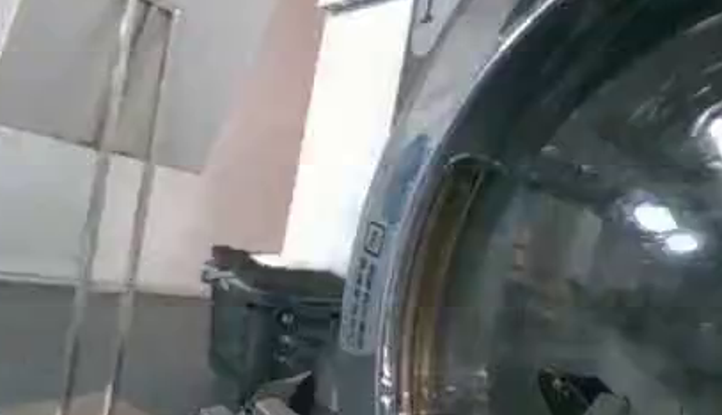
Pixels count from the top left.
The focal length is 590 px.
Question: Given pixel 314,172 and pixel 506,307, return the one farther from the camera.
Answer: pixel 314,172

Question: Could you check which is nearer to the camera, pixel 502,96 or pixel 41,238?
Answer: pixel 502,96

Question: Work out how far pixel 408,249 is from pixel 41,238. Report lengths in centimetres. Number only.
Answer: 318.7

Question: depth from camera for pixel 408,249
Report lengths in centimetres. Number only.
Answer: 39.6

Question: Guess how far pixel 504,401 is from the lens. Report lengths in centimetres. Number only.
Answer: 39.9

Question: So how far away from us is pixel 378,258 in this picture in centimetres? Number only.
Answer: 41.1

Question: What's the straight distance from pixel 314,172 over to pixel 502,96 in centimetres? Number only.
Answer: 181.3

